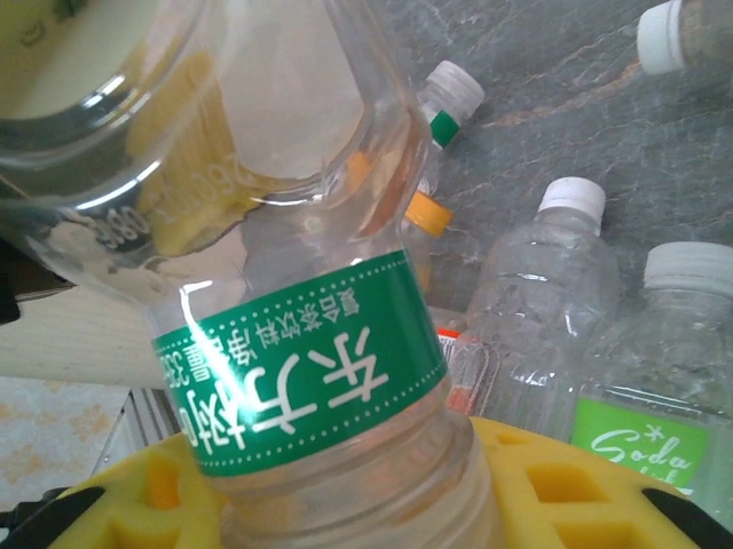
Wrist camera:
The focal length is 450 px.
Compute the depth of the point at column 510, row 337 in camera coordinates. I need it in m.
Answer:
0.188
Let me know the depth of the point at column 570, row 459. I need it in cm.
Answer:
7.2
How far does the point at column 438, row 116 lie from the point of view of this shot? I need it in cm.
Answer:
30.4
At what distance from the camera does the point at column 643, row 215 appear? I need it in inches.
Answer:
8.7
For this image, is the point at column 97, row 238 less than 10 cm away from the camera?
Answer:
Yes
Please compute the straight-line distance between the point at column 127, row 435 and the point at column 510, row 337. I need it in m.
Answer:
0.633
